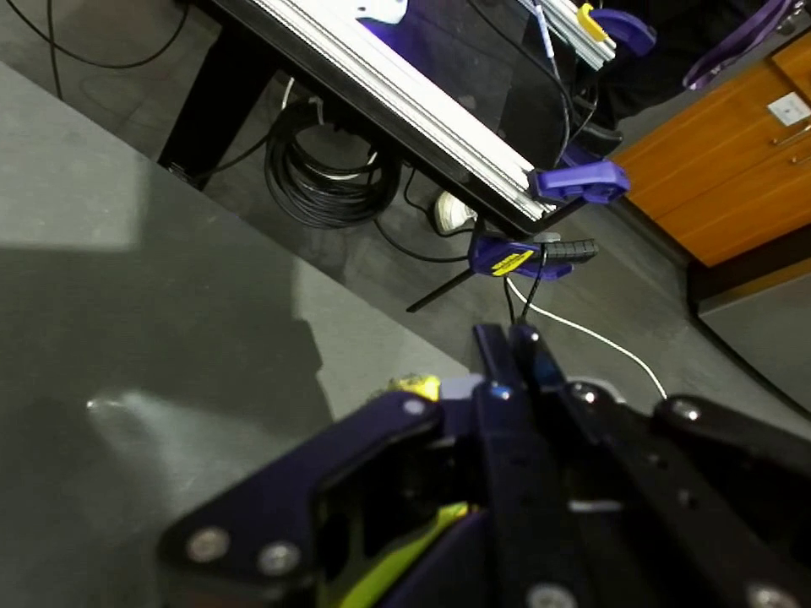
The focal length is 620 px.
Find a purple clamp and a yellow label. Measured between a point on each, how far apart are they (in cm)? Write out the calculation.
Purple clamp: pixel (595, 180), depth ≈ 48.8 cm
Yellow label: pixel (516, 258), depth ≈ 60.9 cm
Gap in the image plane ≈ 6.6 cm
Depth gap = 60.9 − 48.8 = 12.1 cm
Distance = √(gap in the image plane² + depth gap²) = √(6.6² + 12.1²) = 13.8 cm
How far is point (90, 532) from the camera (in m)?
0.208
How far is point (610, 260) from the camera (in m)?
2.117
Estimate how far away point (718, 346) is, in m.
2.307
